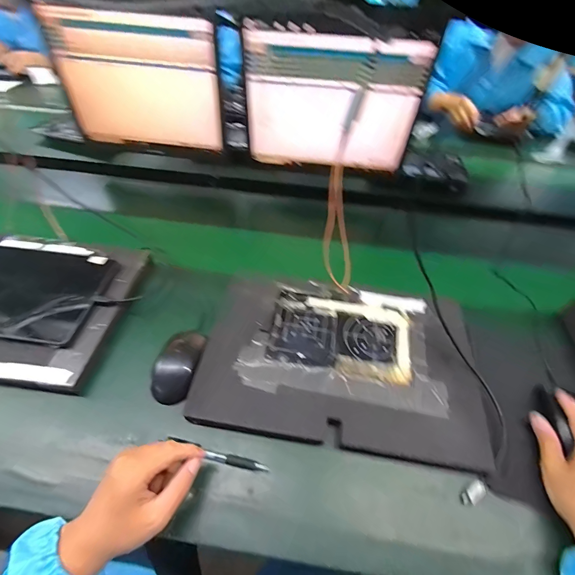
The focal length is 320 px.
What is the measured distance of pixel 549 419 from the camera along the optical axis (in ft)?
1.389

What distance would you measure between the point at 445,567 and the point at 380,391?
19.0 centimetres

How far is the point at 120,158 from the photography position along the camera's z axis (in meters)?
0.884

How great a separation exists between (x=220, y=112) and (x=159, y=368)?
56.1 centimetres

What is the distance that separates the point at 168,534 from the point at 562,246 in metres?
1.262

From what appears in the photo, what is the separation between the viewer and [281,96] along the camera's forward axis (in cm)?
63.8

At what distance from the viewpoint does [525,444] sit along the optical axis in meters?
0.417

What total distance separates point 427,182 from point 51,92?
1359 mm

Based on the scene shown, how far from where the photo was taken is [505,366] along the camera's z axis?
18.95 inches

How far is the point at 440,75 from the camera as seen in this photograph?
1.083 metres

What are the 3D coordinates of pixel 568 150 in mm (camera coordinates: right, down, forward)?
(953, -466, 1077)

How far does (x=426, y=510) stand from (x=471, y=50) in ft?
4.307

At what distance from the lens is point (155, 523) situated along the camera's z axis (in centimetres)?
30.8

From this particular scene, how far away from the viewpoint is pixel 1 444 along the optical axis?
404 millimetres

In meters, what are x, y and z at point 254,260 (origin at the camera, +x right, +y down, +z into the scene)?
(-0.081, -0.067, 0.773)

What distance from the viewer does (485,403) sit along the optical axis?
1.426 feet

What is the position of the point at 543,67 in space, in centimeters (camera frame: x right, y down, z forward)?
(83.9, -72.3, 104.2)

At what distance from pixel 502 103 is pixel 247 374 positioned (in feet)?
4.318

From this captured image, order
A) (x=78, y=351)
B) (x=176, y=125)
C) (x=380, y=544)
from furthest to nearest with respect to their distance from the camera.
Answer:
(x=176, y=125) > (x=78, y=351) > (x=380, y=544)

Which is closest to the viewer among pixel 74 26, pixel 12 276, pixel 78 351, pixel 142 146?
pixel 78 351

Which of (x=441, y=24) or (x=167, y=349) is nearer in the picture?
(x=167, y=349)

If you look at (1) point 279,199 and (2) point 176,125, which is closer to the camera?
(1) point 279,199

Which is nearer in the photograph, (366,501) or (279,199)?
(366,501)
